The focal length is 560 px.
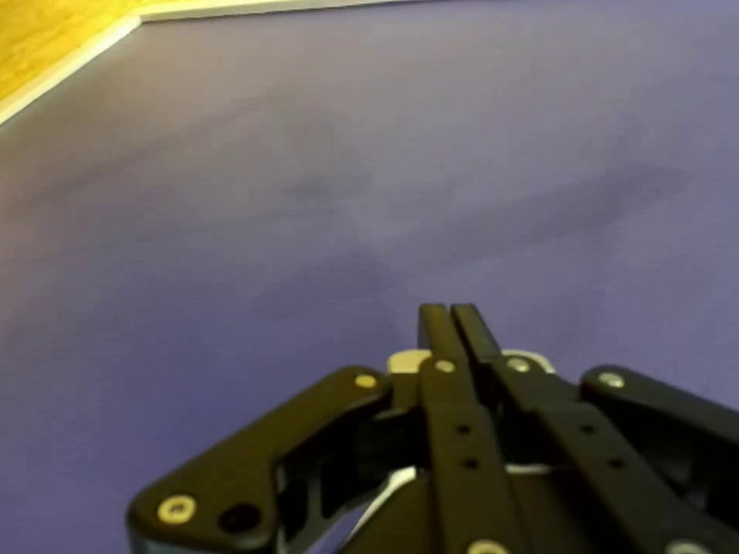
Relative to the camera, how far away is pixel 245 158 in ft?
1.67

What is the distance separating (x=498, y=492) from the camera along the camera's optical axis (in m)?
0.08

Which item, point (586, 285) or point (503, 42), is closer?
point (586, 285)

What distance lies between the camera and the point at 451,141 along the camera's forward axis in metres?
0.41

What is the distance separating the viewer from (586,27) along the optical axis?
1.533 feet

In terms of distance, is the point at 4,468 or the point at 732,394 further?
the point at 4,468

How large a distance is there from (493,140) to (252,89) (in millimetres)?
335

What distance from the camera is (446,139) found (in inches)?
16.30

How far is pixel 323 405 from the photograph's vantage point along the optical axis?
0.360 feet

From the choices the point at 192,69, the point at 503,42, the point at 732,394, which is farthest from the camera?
the point at 192,69

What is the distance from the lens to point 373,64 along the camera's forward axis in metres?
0.56

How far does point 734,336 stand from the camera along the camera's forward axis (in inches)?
9.79

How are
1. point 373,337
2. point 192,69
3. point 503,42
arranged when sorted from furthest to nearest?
point 192,69
point 503,42
point 373,337

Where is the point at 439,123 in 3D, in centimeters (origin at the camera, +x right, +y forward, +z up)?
(5.3, 43.3, 11.7)

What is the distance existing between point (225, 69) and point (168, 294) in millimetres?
406

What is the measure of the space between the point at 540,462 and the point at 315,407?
1.69 inches

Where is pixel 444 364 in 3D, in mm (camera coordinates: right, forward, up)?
(17, 128, -20)

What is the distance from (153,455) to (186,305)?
11.3 cm

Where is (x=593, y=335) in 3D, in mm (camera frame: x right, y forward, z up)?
(104, 267, -27)

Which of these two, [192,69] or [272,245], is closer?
[272,245]

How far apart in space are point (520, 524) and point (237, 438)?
2.00 inches

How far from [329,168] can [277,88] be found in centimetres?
20.7

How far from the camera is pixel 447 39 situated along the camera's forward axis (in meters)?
0.54
